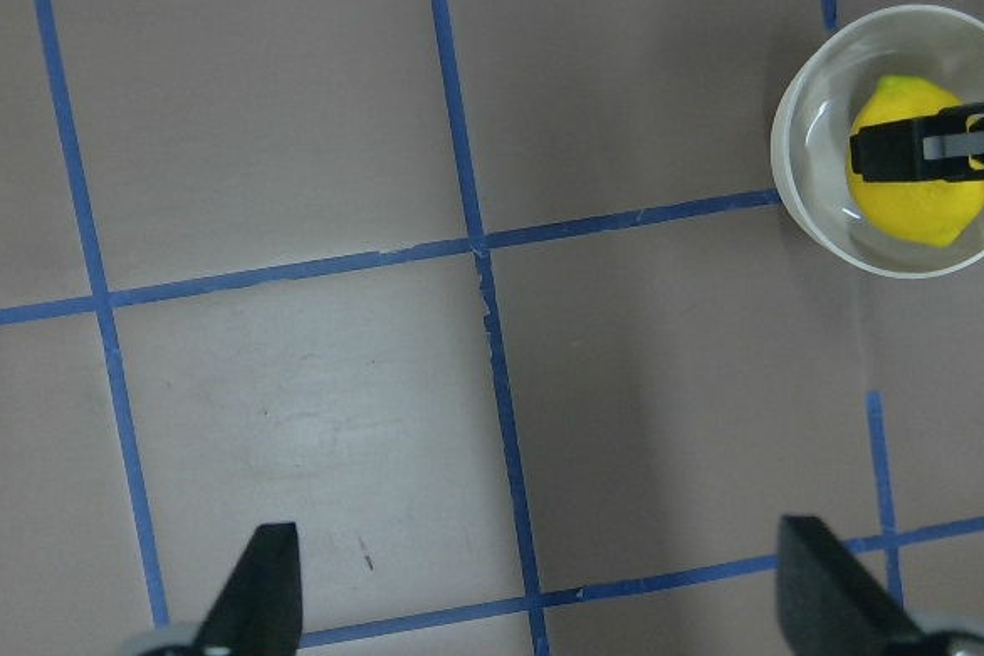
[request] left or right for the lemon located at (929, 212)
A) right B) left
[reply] A) right
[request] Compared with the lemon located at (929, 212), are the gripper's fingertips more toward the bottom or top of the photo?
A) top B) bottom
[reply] B) bottom
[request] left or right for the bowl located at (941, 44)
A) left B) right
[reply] B) right
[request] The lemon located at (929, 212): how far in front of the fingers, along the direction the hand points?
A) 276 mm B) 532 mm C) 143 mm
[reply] A) 276 mm
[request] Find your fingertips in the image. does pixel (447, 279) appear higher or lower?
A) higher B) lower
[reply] A) higher
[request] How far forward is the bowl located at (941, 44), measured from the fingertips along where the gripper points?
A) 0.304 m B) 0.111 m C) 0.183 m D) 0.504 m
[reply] A) 0.304 m
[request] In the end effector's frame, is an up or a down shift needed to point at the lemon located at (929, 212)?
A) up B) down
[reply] A) up
